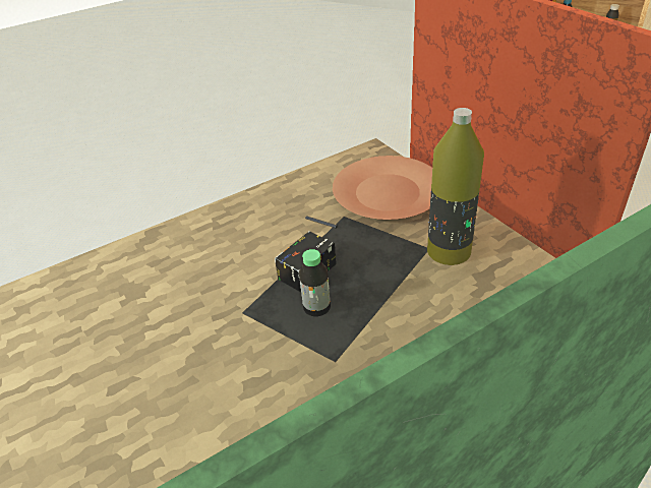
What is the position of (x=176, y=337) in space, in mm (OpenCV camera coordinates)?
(-270, 169, 1036)

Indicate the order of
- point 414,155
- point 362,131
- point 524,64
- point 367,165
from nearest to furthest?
point 524,64 < point 367,165 < point 414,155 < point 362,131

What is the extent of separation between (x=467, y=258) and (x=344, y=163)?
450 millimetres

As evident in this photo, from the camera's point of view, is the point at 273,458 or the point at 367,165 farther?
the point at 367,165

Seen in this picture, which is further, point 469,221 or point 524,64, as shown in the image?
point 524,64

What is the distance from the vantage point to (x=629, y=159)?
1.048 metres

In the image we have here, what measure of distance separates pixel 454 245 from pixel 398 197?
0.250 m

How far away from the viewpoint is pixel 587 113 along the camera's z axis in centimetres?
108.5

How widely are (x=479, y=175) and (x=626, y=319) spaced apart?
0.478 metres

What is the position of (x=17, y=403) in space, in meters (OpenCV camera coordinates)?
(-0.510, 0.264, 0.948)

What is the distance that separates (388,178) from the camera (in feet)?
4.496

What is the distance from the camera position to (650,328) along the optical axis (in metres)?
0.644

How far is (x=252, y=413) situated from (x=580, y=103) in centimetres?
82.7

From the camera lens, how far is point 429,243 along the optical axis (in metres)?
1.138

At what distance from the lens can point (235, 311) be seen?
3.524 ft

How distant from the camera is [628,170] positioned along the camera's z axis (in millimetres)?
1059

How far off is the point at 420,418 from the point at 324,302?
602 mm

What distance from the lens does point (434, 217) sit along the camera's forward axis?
108.1cm

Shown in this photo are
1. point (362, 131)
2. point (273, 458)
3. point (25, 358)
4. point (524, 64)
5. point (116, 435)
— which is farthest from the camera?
point (362, 131)

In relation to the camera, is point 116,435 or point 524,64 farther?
point 524,64

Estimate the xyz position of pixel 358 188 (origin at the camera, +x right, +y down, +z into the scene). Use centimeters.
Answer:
(7.8, -13.1, 134.6)

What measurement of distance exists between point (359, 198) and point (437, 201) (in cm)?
29.3

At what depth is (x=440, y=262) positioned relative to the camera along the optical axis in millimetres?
1135
